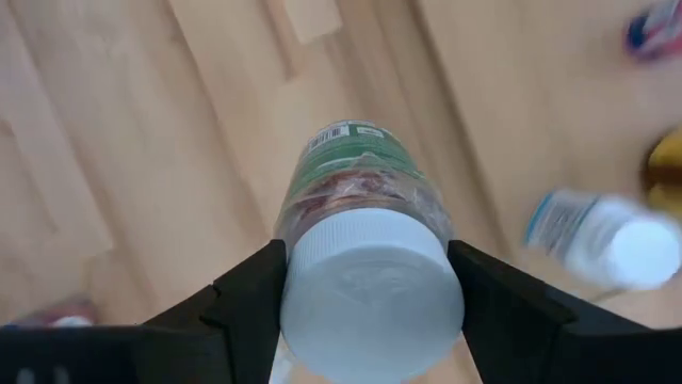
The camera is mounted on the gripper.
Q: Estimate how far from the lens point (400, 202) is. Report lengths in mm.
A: 99
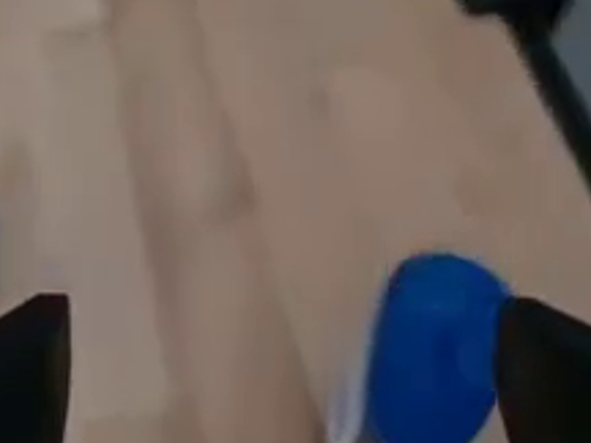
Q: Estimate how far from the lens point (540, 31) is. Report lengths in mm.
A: 468
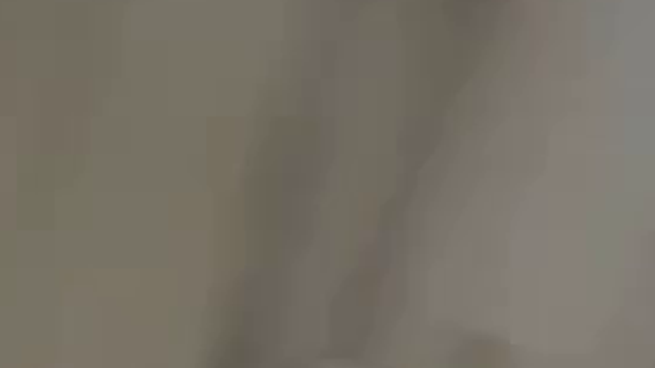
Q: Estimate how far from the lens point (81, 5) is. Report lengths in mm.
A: 236
